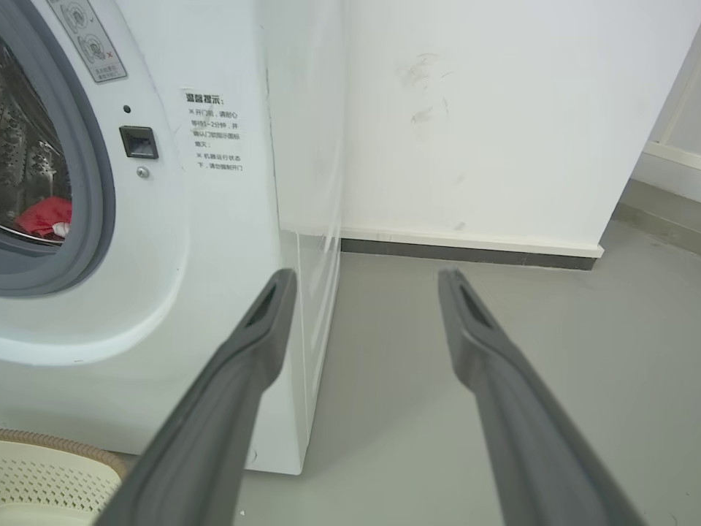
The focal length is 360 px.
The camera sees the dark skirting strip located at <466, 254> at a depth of 958 mm.
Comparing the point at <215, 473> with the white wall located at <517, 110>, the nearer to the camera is the point at <215, 473>.
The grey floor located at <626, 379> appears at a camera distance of 669 mm.
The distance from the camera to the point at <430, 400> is 637 mm.
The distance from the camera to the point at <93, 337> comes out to 387 mm.
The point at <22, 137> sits 601 mm from the camera.
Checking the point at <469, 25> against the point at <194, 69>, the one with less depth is the point at <194, 69>.
